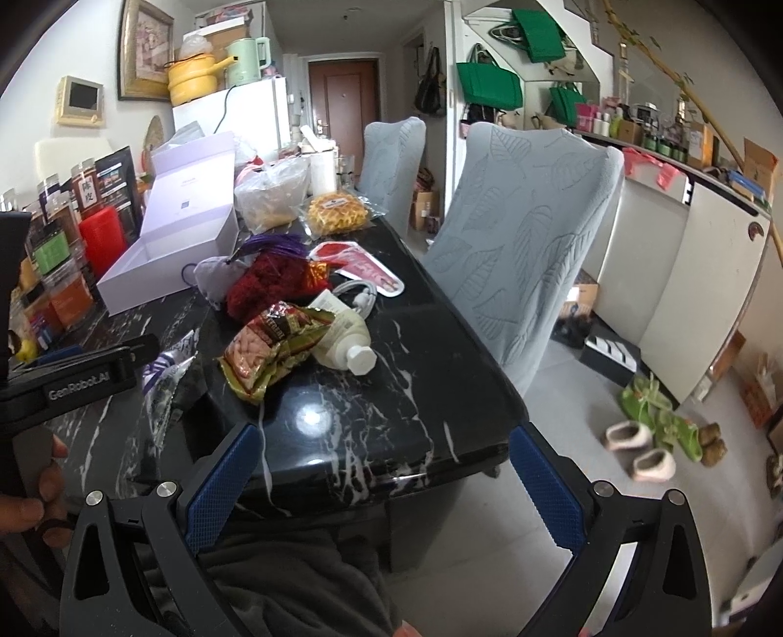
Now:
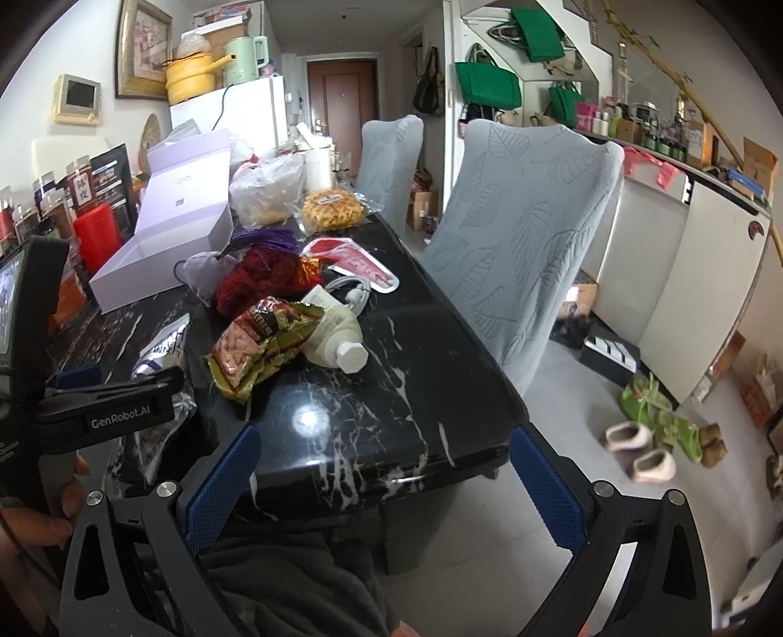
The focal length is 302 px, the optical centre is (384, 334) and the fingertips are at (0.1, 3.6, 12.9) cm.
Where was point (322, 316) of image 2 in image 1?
[332, 321]
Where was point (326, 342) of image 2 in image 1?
[336, 346]
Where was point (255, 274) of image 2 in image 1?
[265, 279]
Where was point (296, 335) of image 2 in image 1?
[307, 339]
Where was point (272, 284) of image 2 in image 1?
[282, 289]
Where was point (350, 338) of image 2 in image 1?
[359, 342]
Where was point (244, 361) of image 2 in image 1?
[258, 364]
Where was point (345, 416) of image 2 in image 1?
[355, 416]
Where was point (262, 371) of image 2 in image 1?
[274, 373]
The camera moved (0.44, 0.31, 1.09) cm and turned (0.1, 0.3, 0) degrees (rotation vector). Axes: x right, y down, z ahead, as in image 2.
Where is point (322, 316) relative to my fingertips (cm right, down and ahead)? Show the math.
In image 1: (332, 321)
Lens distortion: small
Corrected for the turn = (332, 321) rotated by (-0.1, -0.3, 0) degrees = (330, 322)
Shift in x = 330 - 322 = 8 px, too small to triangulate
Depth ≈ 21.1 cm
Right of the camera = (x - centre x) · depth / focal length = (322 - 384) · 21.1 / 302 = -4.3 cm
Down from the camera = (y - centre y) · depth / focal length = (316 - 334) · 21.1 / 302 = -1.3 cm
Offset = (right, down, depth) - fingertips = (-4.3, -1.3, 21.1) - (0.1, 3.6, 12.9) = (-4.4, -4.9, 8.2) cm
Is that point where the fingertips would close? no
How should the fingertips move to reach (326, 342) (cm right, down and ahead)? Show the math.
In image 1: (336, 346)
Lens distortion: small
Corrected for the turn = (336, 346) rotated by (-0.1, -0.3, 0) degrees = (334, 347)
Shift in x = 334 - 326 = 8 px, too small to triangulate
Depth ≈ 20.7 cm
Right of the camera = (x - centre x) · depth / focal length = (326 - 384) · 20.7 / 302 = -4.0 cm
Down from the camera = (y - centre y) · depth / focal length = (342 - 334) · 20.7 / 302 = 0.5 cm
Offset = (right, down, depth) - fingertips = (-4.0, 0.5, 20.7) - (0.1, 3.6, 12.9) = (-4.1, -3.1, 7.8) cm
Is that point where the fingertips would close? no
